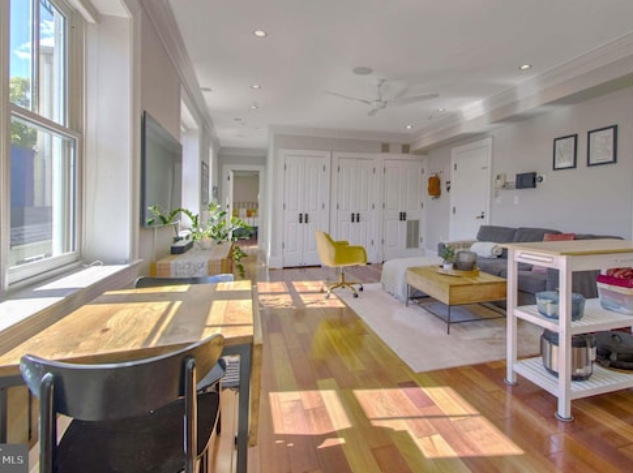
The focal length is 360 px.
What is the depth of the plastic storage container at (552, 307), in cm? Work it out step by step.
Edges: (535, 303), (584, 307)
Real size: about 29.3 cm
Size in pixels = sqrt((584 - 535)^2 + (307 - 303)^2) = 49 px
Depth = focal length * real size / size in pixels = 360 * 29.3 / 49 = 215.3 cm
